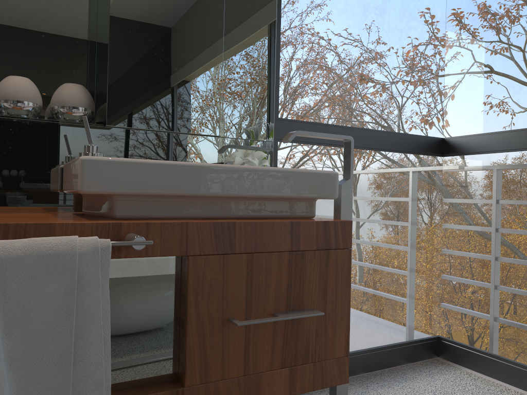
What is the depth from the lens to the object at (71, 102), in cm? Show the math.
Opposite edges: (47, 107), (94, 107)
True span across the line of sight ≈ 15.3 cm
Span in the image = 94 − 47 = 47 px
Focal length ≈ 460 px
Distance from the camera = focal length × true span ÷ span in the image = 460 × 15.3 ÷ 47 = 149.7 cm
